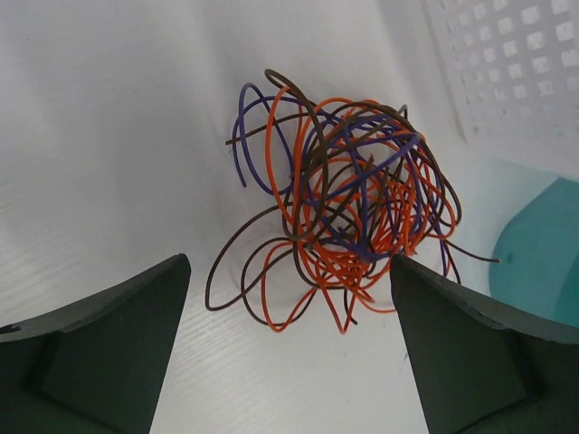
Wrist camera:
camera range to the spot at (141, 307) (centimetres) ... 11
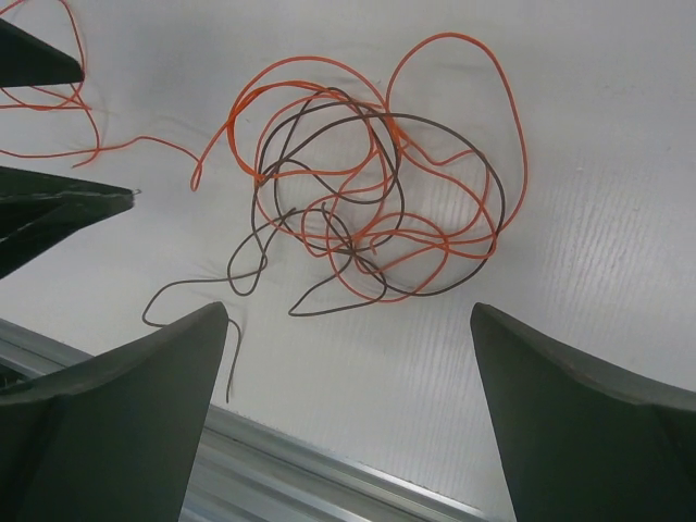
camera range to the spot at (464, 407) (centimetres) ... 27
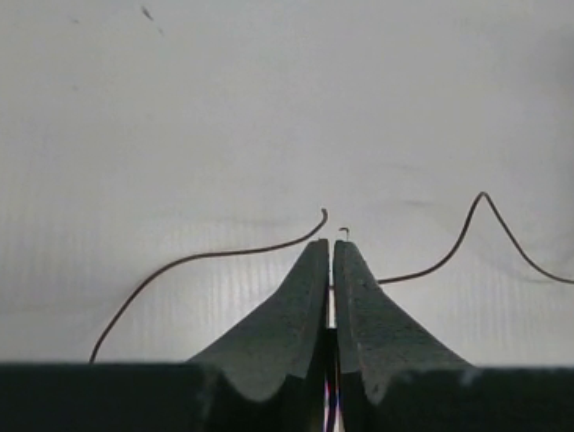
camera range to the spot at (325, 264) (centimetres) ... 13
